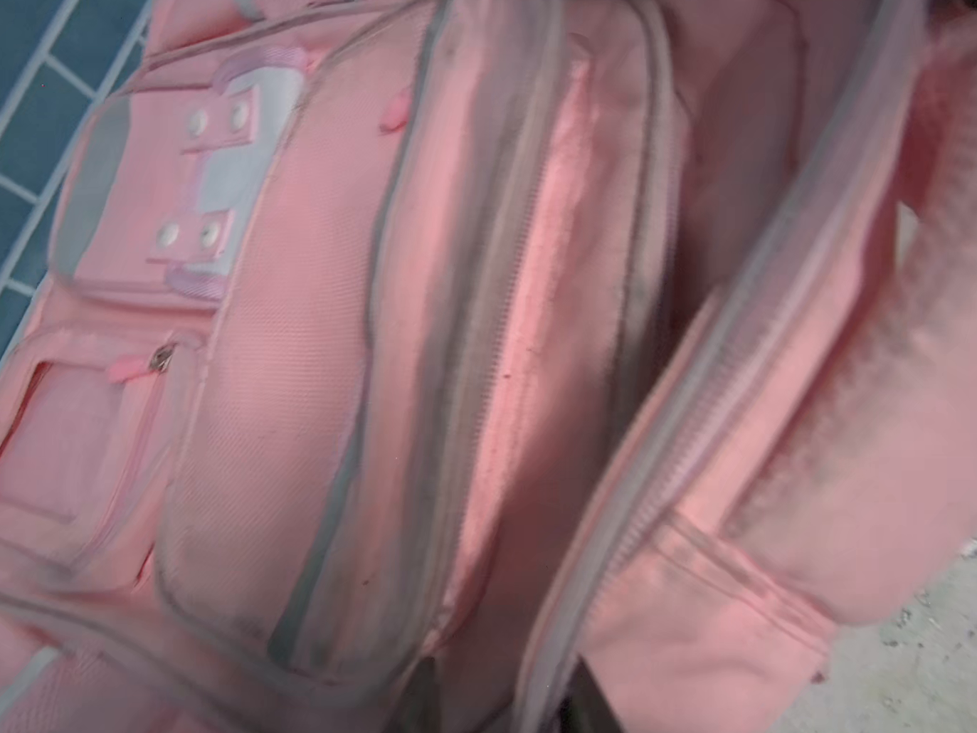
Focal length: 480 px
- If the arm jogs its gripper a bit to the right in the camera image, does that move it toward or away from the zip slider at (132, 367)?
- Away from.
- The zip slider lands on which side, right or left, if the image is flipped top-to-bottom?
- Left.
